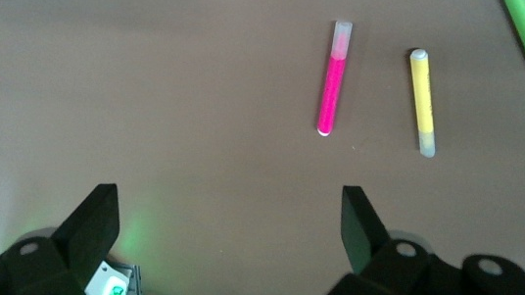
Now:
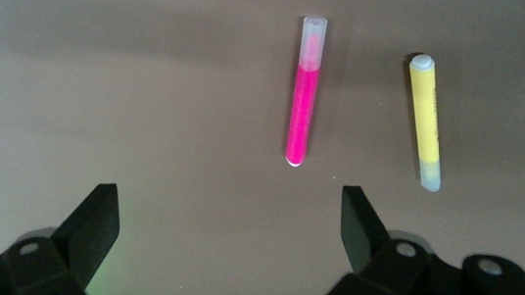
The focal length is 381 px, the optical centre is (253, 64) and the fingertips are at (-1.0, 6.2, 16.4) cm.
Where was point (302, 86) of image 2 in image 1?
[333, 73]
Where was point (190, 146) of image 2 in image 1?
[244, 120]
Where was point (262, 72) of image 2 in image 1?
[303, 61]
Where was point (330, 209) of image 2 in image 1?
[349, 176]
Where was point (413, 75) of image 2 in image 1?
[413, 65]
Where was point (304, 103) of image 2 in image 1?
[333, 85]
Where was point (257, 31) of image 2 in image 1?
[301, 31]
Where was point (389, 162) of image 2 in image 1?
[395, 133]
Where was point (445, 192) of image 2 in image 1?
[439, 157]
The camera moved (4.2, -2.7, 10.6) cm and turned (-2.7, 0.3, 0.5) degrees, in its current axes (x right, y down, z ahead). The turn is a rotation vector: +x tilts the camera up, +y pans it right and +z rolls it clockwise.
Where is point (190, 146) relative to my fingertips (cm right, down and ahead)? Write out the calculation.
Same point in image 1: (244, 120)
Lens distortion: small
With the camera's turn undone = (244, 120) rotated by (2.7, -0.3, -0.5) degrees = (242, 102)
Parallax in x = 242 - 190 = 52 px
Pixels from centre = 242 - 253 = -11 px
Depth = (focal length × move right - pixels from centre × move ahead) / parallax = (381 × 4.2 - (-11) × 10.6) / 52 = (1600.2 - (-116.6)) / 52 = 1716.8 / 52 = 33.0 cm
Right of the camera = (x - centre x) × depth / focal length = (190 - 253) × 33.0 / 381 = -5.5 cm
Down from the camera = (y - centre y) × depth / focal length = (146 - 64) × 33.0 / 381 = 7.1 cm
Offset = (right, down, depth) - fingertips = (-5.5, 7.1, 33.0) - (-1.0, 6.2, 16.4) = (-4.5, 0.9, 16.6) cm
Between the fingers? no
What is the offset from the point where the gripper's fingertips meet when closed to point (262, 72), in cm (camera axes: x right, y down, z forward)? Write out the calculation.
Same point in image 1: (303, 61)
Lens distortion: small
With the camera's turn undone = (303, 61) rotated by (2.7, -0.3, -0.5) degrees = (301, 43)
Parallax in x = 301 - 262 = 39 px
Pixels from centre = 301 - 253 = 48 px
Depth = (focal length × move right - pixels from centre × move ahead) / parallax = (381 × 4.2 - 48 × 10.6) / 39 = (1600.2 - 508.8) / 39 = 1091.4 / 39 = 28.0 cm
Right of the camera = (x - centre x) × depth / focal length = (262 - 253) × 28.0 / 381 = 0.7 cm
Down from the camera = (y - centre y) × depth / focal length = (72 - 64) × 28.0 / 381 = 0.6 cm
Offset = (right, down, depth) - fingertips = (0.7, 0.6, 28.0) - (-1.0, 6.2, 16.4) = (1.7, -5.6, 11.6) cm
Between the fingers? no
